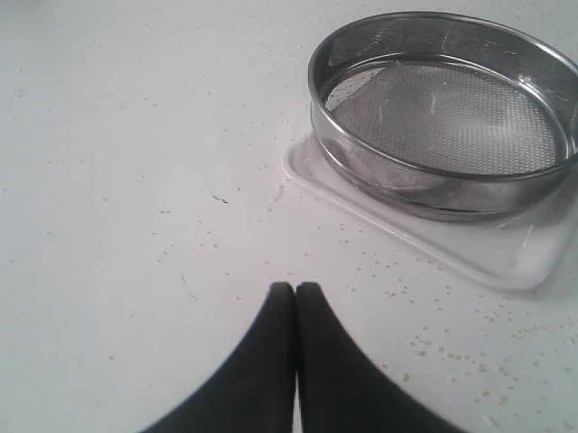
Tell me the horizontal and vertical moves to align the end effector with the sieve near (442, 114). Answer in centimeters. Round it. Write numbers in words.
right: thirteen centimetres and up: one centimetre
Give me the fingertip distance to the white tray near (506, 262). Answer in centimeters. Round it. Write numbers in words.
twenty-one centimetres
